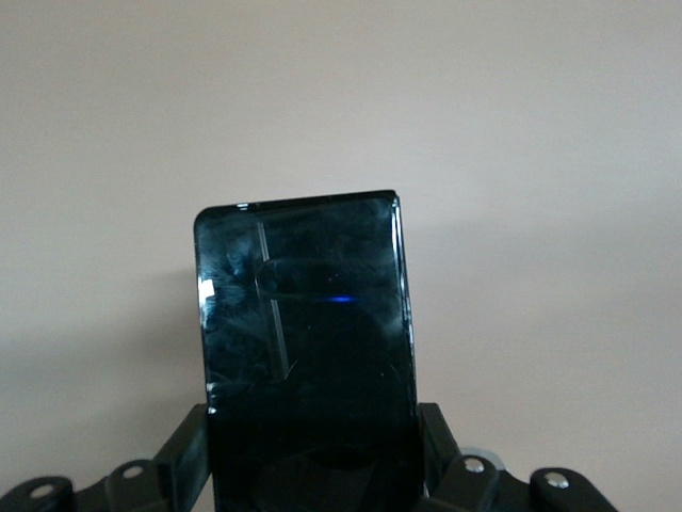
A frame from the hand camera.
Please identify which of the surface at (661,73) and the surface at (159,380) is nearest the camera.
the surface at (159,380)
Please identify which of the surface at (230,270) and the surface at (242,68) is nearest the camera.
the surface at (230,270)
Please identify which of the surface at (97,361) and the surface at (323,344) is nearest the camera.
the surface at (323,344)
Quick one: depth of the surface at (354,413)?
13.8 centimetres
If you measured straight from the surface at (159,380) to the surface at (323,344) with a ruler, what would you get?
16.2 centimetres
Between the surface at (230,270) and the surface at (242,68), how far is it?
17.9 centimetres
How much is the distance from the surface at (661,73) to the surface at (97,361)?
45.2 centimetres
